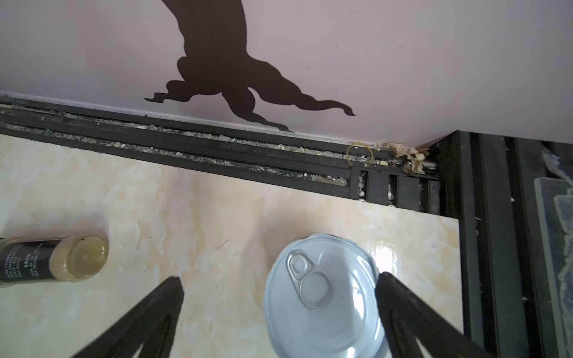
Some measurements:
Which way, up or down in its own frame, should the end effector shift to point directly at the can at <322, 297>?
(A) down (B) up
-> A
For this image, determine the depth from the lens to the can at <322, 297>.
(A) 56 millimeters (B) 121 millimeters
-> B
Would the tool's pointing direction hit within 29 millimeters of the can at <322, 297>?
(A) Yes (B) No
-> B
